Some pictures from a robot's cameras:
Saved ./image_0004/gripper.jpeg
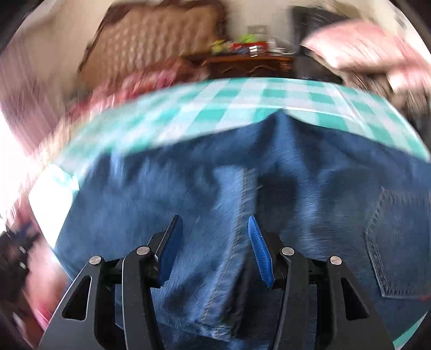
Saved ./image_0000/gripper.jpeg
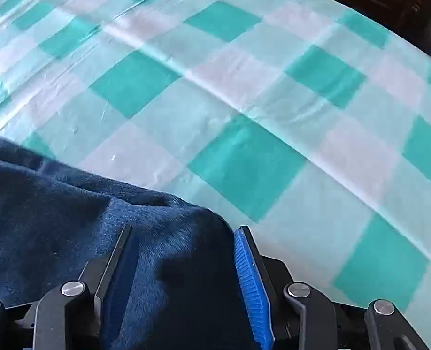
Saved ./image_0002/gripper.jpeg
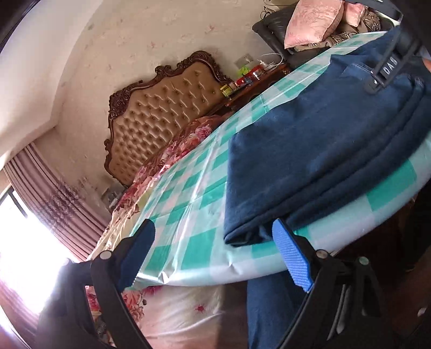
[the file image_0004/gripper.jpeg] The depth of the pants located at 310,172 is 14.9 centimeters.
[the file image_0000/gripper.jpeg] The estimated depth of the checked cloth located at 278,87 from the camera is 21.2 centimeters.
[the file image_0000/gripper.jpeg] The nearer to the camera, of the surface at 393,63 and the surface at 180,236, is the surface at 180,236.
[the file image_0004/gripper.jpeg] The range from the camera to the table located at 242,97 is 34.1 centimeters.
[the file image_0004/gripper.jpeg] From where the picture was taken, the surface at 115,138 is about 36.3 centimeters away.
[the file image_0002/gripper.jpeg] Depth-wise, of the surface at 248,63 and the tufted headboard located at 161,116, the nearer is the surface at 248,63.
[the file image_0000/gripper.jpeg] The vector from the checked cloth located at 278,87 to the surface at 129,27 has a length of 15.9 centimeters.
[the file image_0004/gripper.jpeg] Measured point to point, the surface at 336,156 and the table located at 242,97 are 25.7 centimeters apart.
